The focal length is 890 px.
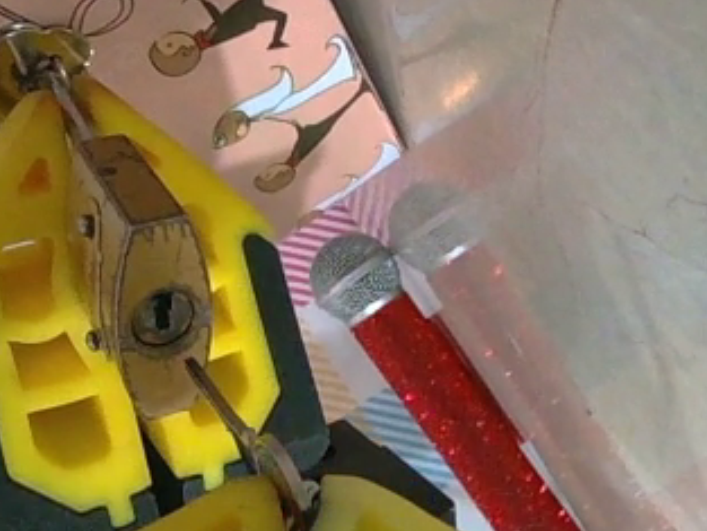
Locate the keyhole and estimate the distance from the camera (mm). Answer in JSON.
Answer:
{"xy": [163, 312], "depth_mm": 121}

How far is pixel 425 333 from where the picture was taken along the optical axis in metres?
0.49

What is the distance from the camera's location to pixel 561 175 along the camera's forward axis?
5.65 inches

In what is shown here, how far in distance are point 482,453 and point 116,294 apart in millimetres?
393

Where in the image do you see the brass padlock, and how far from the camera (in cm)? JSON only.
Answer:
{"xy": [143, 265], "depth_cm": 11.8}

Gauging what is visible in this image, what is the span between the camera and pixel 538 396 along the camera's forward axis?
1.089 ft

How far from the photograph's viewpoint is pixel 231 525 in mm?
83

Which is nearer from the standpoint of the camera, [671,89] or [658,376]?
[671,89]

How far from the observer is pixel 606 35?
0.10 meters

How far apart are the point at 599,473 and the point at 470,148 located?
0.528ft

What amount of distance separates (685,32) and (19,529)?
0.10 m

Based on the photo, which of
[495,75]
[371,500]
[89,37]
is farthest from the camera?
[89,37]

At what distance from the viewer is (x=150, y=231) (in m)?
0.12

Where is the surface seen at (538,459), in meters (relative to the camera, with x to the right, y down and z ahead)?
(0.095, 0.100, 0.480)

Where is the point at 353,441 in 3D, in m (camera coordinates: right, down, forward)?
(0.000, 0.034, 0.179)

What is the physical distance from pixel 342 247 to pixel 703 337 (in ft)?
1.19

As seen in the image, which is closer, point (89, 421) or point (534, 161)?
point (89, 421)

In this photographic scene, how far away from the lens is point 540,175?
154 millimetres

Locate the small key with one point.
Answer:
(242, 437)

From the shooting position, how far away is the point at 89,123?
13.1cm
